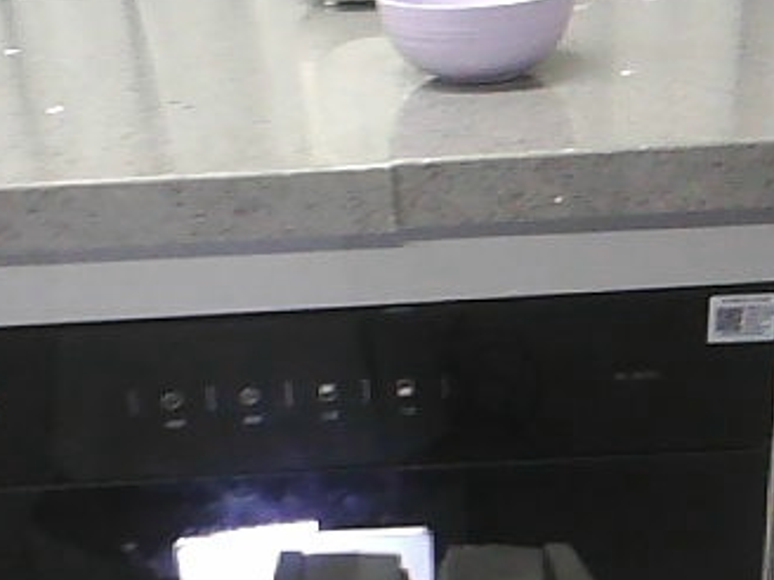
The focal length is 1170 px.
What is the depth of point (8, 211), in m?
0.650
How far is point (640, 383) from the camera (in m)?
0.704
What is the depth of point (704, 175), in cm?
63.6
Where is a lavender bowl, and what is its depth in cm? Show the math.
Position in the image: (473, 29)
Opposite edges: (388, 34), (567, 20)
Apparent span = sqrt((567 - 388)^2 + (34 - 20)^2) = 180 px
True span ≈ 11.6 cm
Depth = focal length * true span / apparent span = 1170 * 11.6 / 180 = 75.4 cm
